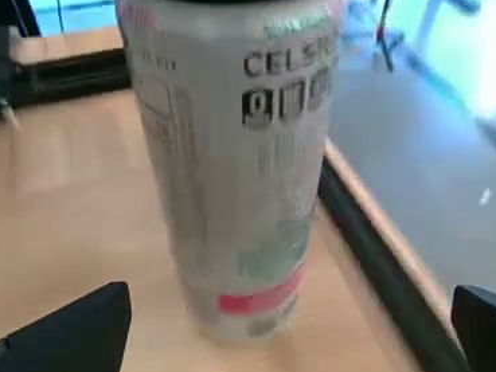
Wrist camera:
### In the wrist camera image, what side-to-side and up-down translation aligns the tool tip with the white canned beverage?
1.7 centimetres to the left, then 5.9 centimetres up

### Camera distance of the white canned beverage?
9.0 centimetres

